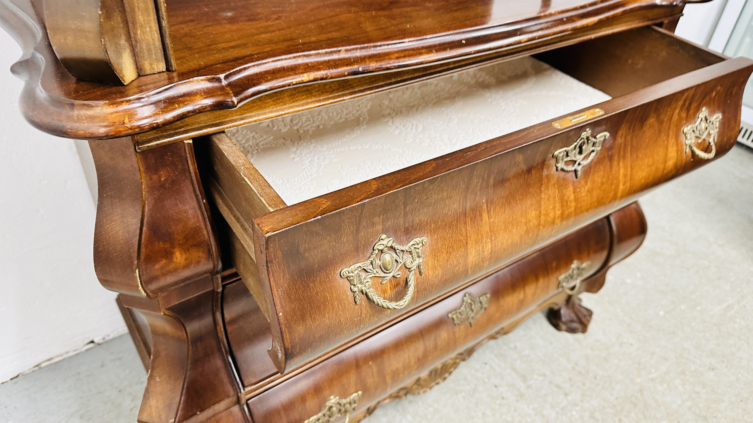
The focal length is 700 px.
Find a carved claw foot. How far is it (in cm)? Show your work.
Location: (570, 316)
Edge pixels: (547, 315), (590, 317)
Apparent span = sqrt((590 - 547)^2 + (317 - 315)^2) = 43 px
Actual span ≈ 9.7 cm
Distance from the camera = focal length * actual span / apparent span = 700 * 9.7 / 43 = 157.9 cm
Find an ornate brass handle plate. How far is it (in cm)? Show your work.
Location: (386, 270)
Edge pixels: (352, 292), (425, 243)
Apparent span = sqrt((425 - 352)^2 + (292 - 243)^2) = 88 px
Actual span ≈ 10.1 cm
Distance from the camera = focal length * actual span / apparent span = 700 * 10.1 / 88 = 80.3 cm
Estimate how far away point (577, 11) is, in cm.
98.0
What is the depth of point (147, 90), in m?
0.70
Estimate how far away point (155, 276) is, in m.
0.85
